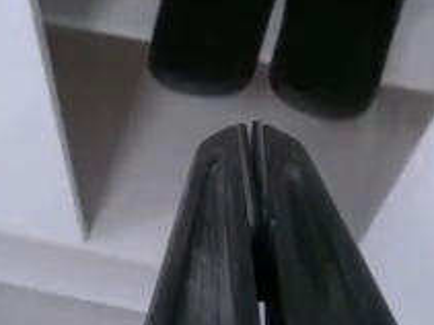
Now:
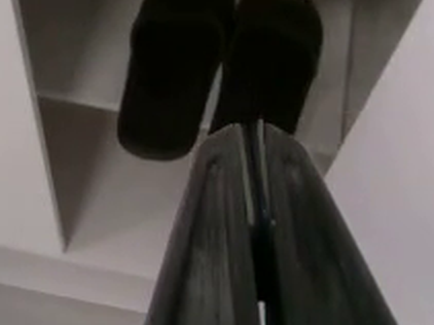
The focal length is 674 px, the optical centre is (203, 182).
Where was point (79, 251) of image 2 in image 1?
[103, 240]
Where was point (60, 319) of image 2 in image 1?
[79, 324]
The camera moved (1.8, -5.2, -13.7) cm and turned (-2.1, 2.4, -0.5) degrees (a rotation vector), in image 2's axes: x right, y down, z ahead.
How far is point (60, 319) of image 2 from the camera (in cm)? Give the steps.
Same point in image 1: (79, 324)
Lens distortion: small
With the camera's turn undone = (79, 324) rotated by (2.1, -2.4, 0.5) degrees = (49, 298)
Shift in y = 298 - 319 = -21 px
Pixels from centre = 298 - 182 = 116 px
Depth = (focal length · move down - pixels from centre · move ahead) / shift = (674 · (-5.2) - 116 · (-13.7)) / (-21) = (-3504.8 - (-1589.2)) / (-21) = -1915.6 / (-21) = 91.2 cm
